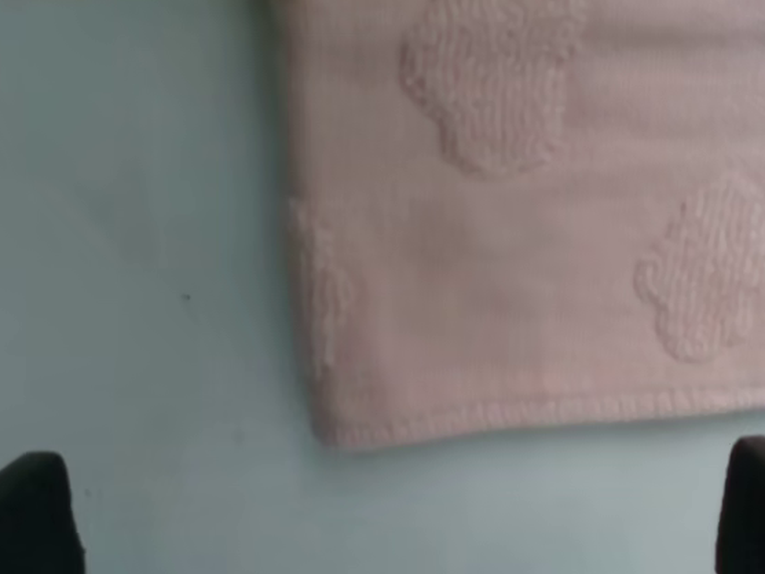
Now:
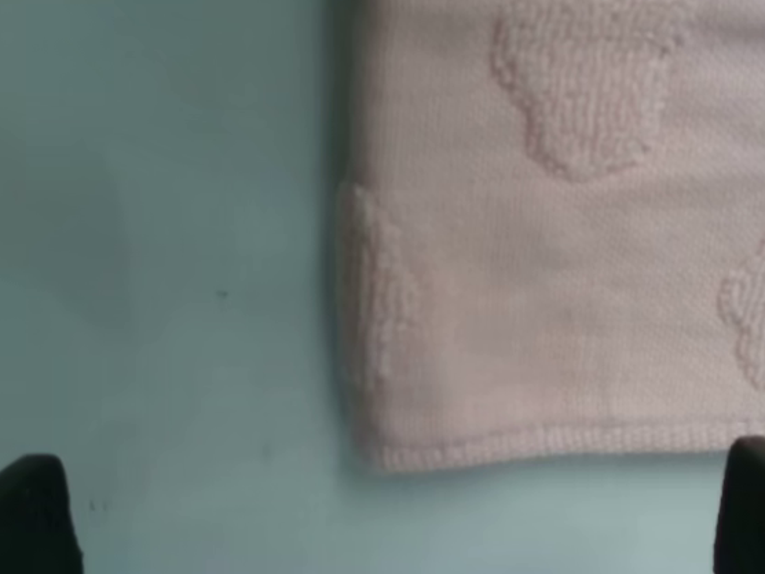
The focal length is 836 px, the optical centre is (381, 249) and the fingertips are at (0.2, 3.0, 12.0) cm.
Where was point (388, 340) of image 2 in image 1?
[330, 332]
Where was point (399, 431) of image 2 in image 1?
[348, 414]
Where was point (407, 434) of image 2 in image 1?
[356, 416]
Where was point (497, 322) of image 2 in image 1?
[429, 312]
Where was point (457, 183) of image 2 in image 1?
[381, 190]
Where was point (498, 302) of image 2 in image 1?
[429, 293]
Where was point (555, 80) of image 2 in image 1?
[461, 93]
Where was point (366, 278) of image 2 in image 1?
[305, 278]
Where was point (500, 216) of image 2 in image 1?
[424, 217]
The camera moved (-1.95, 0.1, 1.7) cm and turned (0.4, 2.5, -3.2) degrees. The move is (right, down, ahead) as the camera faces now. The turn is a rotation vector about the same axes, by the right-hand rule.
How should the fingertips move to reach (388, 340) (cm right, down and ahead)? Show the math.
Same point in image 1: (330, 332)
Lens distortion: small
Without the rotation = (330, 332) rotated by (-0.4, -2.5, 3.2) degrees = (288, 334)
Shift in x = 288 - 388 = -100 px
Pixels from centre = 288 - 381 = -93 px
Depth = (focal length · move right - pixels from centre · move ahead) / shift = (836 · (-1.95) - (-93) · 1.7) / (-100) = (-1630.2 - (-158.1)) / (-100) = -1472.1 / (-100) = 14.7 cm
Right of the camera = (x - centre x) · depth / focal length = (388 - 381) · 14.7 / 836 = 0.1 cm
Down from the camera = (y - centre y) · depth / focal length = (340 - 249) · 14.7 / 836 = 1.6 cm
From the fingertips = (right, down, depth) - fingertips = (0.1, 1.6, 14.7) - (0.2, 3.0, 12.0) = (-0.1, -1.4, 2.7) cm
Between the fingers? no
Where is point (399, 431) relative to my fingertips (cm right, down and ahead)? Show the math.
Same point in image 1: (348, 414)
Lens distortion: small
Without the rotation = (348, 414) rotated by (-0.4, -2.5, 3.2) degrees = (302, 417)
Shift in x = 302 - 399 = -97 px
Pixels from centre = 302 - 381 = -79 px
Depth = (focal length · move right - pixels from centre · move ahead) / shift = (836 · (-1.95) - (-79) · 1.7) / (-97) = (-1630.2 - (-134.3)) / (-97) = -1495.9 / (-97) = 15.4 cm
Right of the camera = (x - centre x) · depth / focal length = (399 - 381) · 15.4 / 836 = 0.3 cm
Down from the camera = (y - centre y) · depth / focal length = (431 - 249) · 15.4 / 836 = 3.4 cm
From the fingertips = (right, down, depth) - fingertips = (0.3, 3.4, 15.4) - (0.2, 3.0, 12.0) = (0.1, 0.4, 3.4) cm
Between the fingers? no
